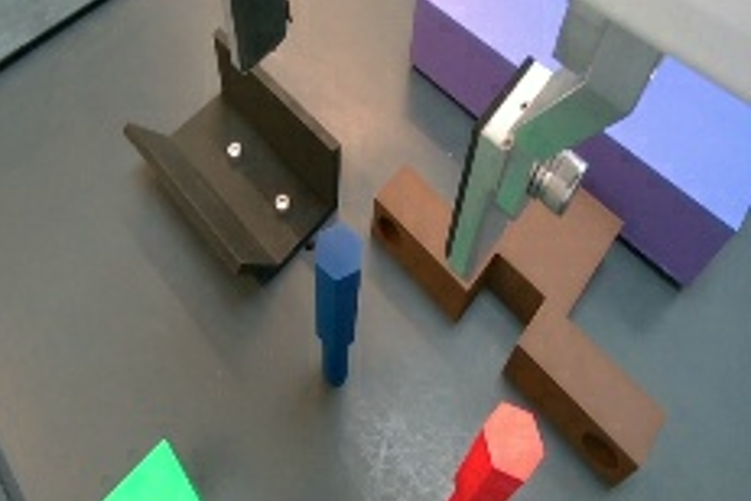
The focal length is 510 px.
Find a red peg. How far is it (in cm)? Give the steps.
Position in the image: (505, 453)
Opposite edges: (467, 459), (516, 490)
Apparent span = sqrt((516 - 467)^2 + (490 - 459)^2) = 58 px
Physical span: about 2.1 cm
Depth = focal length * physical span / apparent span = 510 * 2.1 / 58 = 18.5 cm
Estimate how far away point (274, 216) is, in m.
0.343
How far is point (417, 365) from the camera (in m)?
0.306
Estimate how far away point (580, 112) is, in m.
0.093
